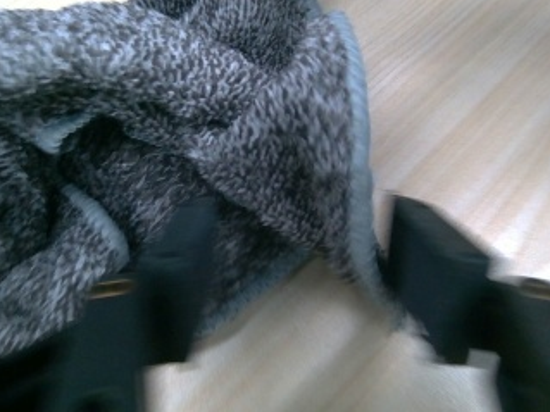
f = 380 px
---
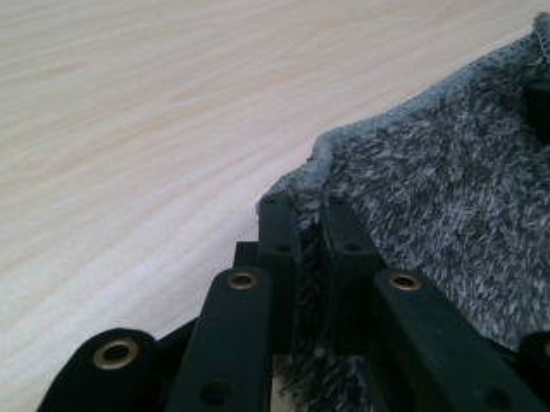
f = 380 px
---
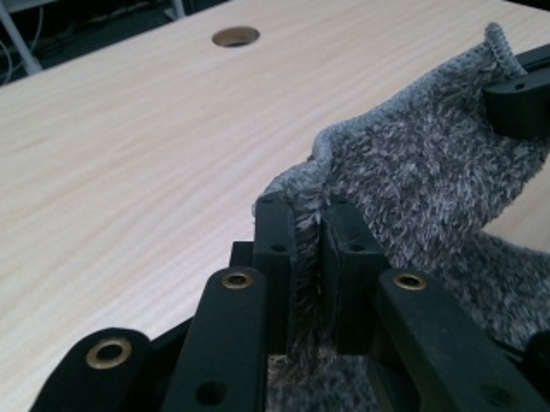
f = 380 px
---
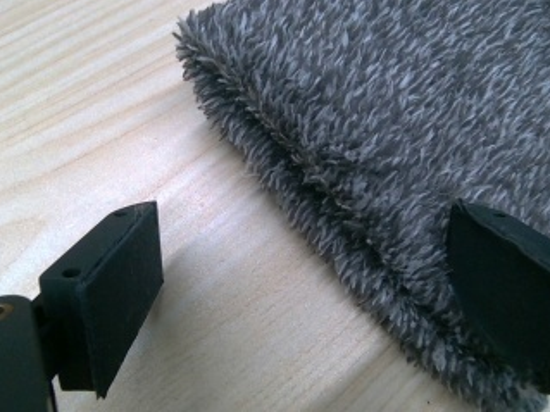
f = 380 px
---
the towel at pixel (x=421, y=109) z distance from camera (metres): 0.101
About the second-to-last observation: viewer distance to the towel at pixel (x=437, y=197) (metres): 0.110
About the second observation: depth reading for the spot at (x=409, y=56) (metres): 0.239
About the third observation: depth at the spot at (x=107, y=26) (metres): 2.048
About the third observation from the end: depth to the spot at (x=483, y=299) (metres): 0.114
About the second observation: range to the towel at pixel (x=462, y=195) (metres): 0.117
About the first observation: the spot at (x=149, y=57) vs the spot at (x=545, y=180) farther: spot at (x=545, y=180)
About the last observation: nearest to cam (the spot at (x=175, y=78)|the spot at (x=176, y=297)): spot at (x=176, y=297)
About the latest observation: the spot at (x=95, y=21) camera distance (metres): 0.148
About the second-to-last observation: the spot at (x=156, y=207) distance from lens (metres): 0.233
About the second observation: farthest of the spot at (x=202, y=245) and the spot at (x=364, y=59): spot at (x=364, y=59)
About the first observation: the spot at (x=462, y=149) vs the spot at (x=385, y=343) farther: spot at (x=462, y=149)
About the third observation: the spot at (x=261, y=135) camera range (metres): 0.275
